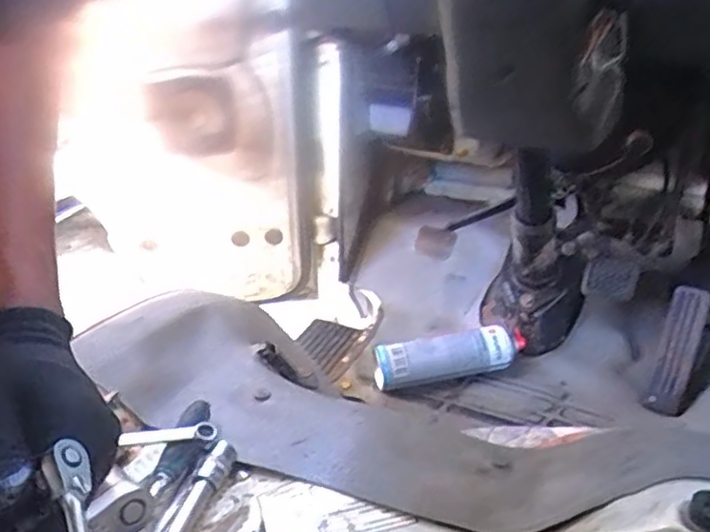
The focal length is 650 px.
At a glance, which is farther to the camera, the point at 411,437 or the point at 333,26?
the point at 333,26

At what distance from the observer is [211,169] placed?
1.115m

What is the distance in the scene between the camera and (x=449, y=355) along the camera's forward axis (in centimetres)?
94.8

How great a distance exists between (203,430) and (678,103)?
770 mm

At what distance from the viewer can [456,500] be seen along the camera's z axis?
491 millimetres

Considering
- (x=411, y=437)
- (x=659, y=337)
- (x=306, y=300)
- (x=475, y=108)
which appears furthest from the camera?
(x=306, y=300)

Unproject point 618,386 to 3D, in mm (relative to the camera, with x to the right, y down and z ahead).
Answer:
(389, 179, 968)

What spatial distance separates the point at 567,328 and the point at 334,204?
1.477 feet

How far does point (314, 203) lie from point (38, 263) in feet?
2.613

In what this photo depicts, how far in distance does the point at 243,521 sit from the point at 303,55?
2.435 feet

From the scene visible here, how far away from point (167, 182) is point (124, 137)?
9.8 cm

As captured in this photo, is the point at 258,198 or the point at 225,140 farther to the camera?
the point at 258,198

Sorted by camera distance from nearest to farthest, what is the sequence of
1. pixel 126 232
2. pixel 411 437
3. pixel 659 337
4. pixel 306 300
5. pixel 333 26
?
pixel 411 437 → pixel 333 26 → pixel 659 337 → pixel 126 232 → pixel 306 300

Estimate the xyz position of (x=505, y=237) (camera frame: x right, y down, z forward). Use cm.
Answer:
(26.1, -5.0, 113.5)

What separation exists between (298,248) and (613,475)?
2.697 feet

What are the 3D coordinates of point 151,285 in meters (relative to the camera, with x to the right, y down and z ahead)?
(-0.351, 0.034, 1.127)

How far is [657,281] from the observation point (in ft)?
3.252

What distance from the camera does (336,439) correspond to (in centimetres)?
55.5

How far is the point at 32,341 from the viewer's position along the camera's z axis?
37.7 centimetres

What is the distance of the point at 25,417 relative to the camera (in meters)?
0.335

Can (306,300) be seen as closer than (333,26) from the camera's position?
No

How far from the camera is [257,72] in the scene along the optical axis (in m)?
1.018

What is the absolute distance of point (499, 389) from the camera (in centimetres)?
95.2
